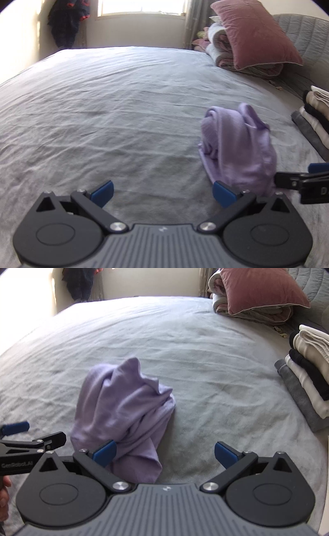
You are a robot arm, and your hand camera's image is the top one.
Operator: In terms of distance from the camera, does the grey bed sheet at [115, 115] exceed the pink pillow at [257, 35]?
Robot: No.
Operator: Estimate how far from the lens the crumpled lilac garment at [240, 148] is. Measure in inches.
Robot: 6.5 inches.
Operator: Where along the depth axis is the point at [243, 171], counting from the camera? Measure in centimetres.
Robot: 15.4 centimetres.
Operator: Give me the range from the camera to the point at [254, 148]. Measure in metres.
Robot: 0.162 metres.
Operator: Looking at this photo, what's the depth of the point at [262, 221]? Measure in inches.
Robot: 2.2 inches.
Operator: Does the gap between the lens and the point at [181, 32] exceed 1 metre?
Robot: Yes.
